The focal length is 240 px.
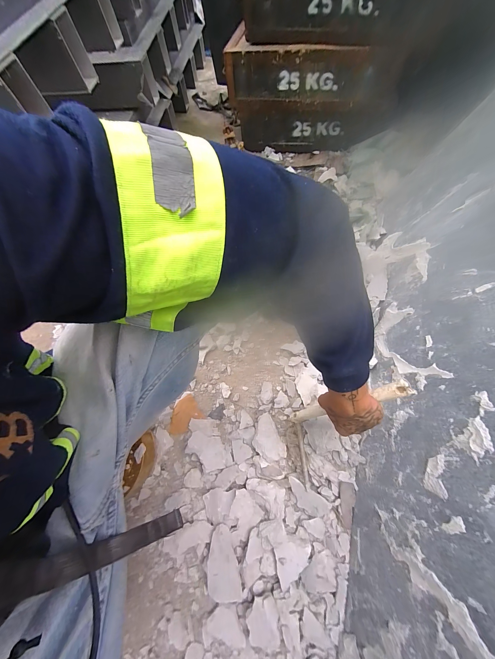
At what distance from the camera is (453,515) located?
1.000 feet

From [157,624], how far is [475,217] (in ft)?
2.999

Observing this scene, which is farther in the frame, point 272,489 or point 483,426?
point 272,489

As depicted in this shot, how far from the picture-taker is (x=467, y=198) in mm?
460

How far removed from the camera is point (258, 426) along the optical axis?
1.665ft

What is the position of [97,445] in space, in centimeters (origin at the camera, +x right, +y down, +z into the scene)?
(-14.9, 11.6, 23.4)

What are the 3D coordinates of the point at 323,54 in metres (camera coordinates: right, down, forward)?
(0.217, -0.790, 0.677)

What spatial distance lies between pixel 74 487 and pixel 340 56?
1.117 m

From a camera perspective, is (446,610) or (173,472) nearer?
(446,610)

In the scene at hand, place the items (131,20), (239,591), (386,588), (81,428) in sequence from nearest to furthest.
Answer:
(81,428) → (386,588) → (239,591) → (131,20)

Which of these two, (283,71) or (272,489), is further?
(283,71)

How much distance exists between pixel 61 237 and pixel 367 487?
0.560 meters

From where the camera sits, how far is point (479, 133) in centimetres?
49.4

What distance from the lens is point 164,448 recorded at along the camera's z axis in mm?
510

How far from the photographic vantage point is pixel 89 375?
0.778 ft

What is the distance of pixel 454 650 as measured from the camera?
0.863 feet

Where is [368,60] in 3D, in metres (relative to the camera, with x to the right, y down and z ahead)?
(0.340, -0.759, 0.663)

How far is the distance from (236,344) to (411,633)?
0.515m

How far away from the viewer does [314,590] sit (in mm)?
390

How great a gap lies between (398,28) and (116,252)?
1009 millimetres

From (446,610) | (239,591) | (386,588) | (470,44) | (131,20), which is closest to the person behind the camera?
(446,610)

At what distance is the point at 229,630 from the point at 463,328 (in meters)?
0.624

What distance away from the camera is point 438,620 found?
28.3 cm
